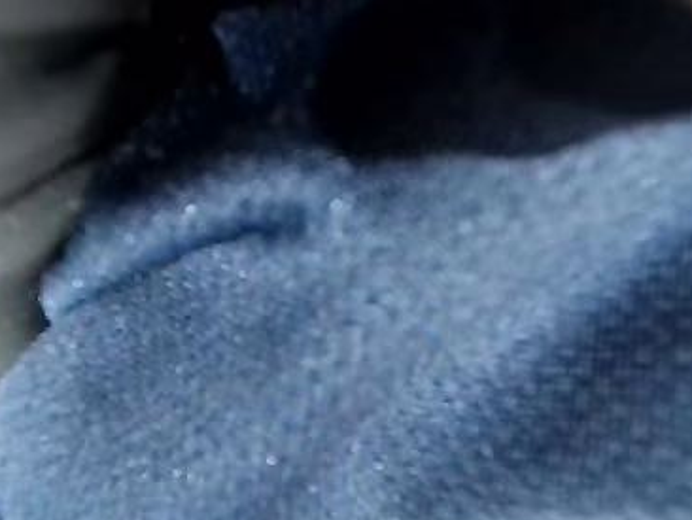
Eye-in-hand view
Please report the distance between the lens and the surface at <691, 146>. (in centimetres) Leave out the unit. 6.5
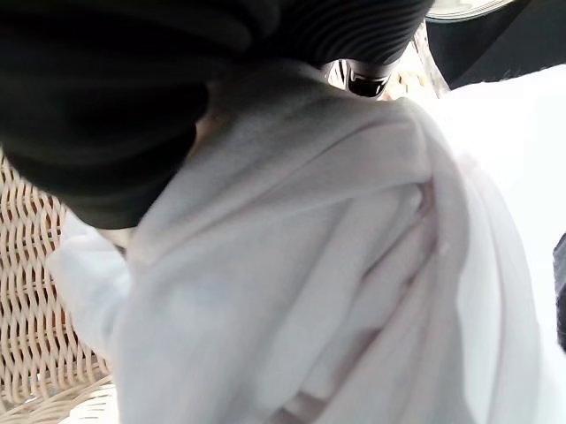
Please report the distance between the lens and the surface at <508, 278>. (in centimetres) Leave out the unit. 8.9
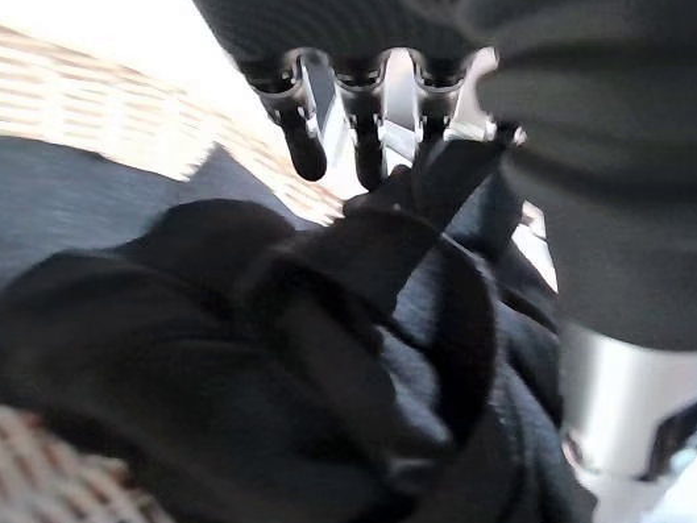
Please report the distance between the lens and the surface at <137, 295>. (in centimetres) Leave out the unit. 10.4
